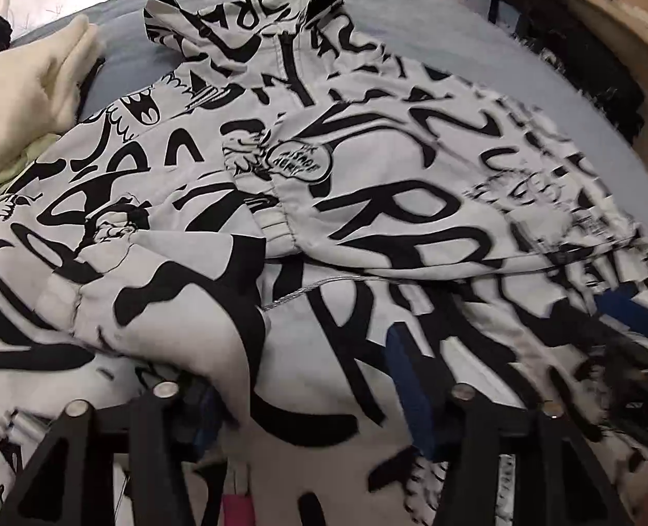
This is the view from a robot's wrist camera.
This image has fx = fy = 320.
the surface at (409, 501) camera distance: 4.7 inches
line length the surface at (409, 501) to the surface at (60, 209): 12.0 inches
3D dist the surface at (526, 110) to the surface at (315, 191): 13.4 inches
